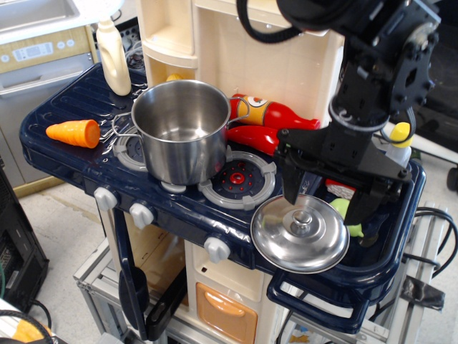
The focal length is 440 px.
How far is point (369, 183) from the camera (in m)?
0.334
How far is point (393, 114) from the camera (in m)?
0.274
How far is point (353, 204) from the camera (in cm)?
36.4
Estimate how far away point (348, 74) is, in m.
0.274
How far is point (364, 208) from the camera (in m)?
0.340
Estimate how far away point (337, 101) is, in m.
0.292
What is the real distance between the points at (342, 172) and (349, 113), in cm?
6.6
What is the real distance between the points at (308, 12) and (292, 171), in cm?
17.6
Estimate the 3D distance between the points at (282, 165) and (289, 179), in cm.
1.5
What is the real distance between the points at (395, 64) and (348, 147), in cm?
6.5
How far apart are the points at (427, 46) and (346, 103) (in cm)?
6.3
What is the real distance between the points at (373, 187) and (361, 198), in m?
0.013
